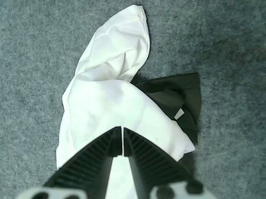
spatial distance the point at (173, 29) to the point at (239, 7) (millimetres):
77
estimated depth of the black shirt at (183, 95) (millimetres):
231
the crumpled white shirt at (112, 95) camera distance (millimetres):
215
range to the point at (155, 26) (millimetres):
239
distance camera to the point at (200, 69) (millimetres):
233
true distance the crumpled white shirt at (112, 95) to the black shirt at (183, 95) (millimetres):
87
depth reading for the point at (59, 19) (millimetres):
265
